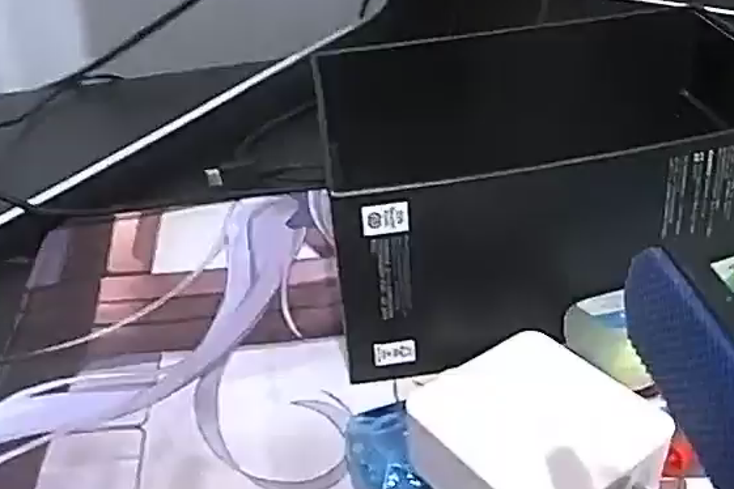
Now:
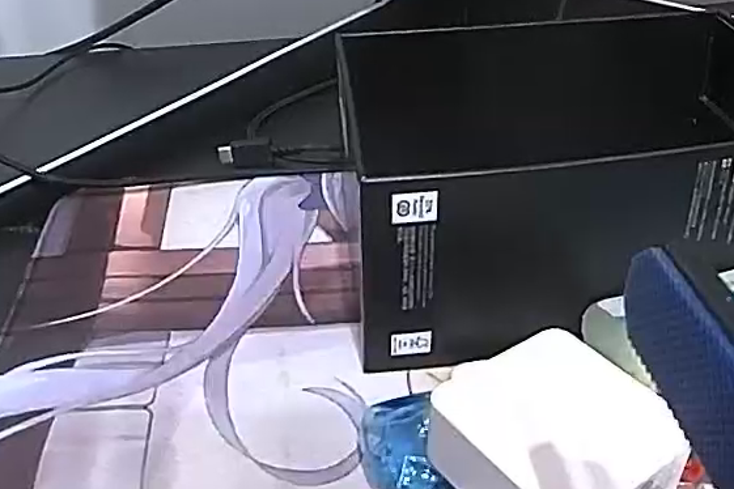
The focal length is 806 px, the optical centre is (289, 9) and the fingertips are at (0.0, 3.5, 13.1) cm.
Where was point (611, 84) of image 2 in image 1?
[592, 84]
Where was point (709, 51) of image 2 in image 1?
[691, 45]
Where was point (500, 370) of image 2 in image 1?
[475, 374]
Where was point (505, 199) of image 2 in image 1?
[481, 205]
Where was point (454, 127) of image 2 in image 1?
[433, 137]
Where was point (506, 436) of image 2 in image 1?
[483, 439]
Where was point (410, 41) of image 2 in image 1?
[387, 54]
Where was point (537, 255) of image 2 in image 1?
[517, 259]
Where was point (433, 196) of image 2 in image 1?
[403, 207]
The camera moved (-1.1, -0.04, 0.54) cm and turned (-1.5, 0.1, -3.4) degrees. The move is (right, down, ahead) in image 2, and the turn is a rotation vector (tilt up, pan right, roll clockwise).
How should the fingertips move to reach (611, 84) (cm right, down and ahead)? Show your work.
Match in image 1: (592, 84)
Lens distortion: too large to triangulate
Estimated depth: about 32.1 cm
Right of the camera: about 13.6 cm
Down from the camera: about 3.2 cm
Offset = (right, down, depth) - fingertips = (13.6, 3.2, 32.1) - (0.0, 3.5, 13.1) = (13.6, -0.3, 19.0) cm
Is that point where the fingertips would close? no
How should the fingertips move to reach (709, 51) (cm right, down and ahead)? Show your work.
Match in image 1: (691, 45)
Lens distortion: too large to triangulate
Estimated depth: about 31.8 cm
Right of the camera: about 18.4 cm
Down from the camera: about 1.8 cm
Offset = (right, down, depth) - fingertips = (18.4, 1.8, 31.8) - (0.0, 3.5, 13.1) = (18.4, -1.7, 18.7) cm
Is that point where the fingertips would close? no
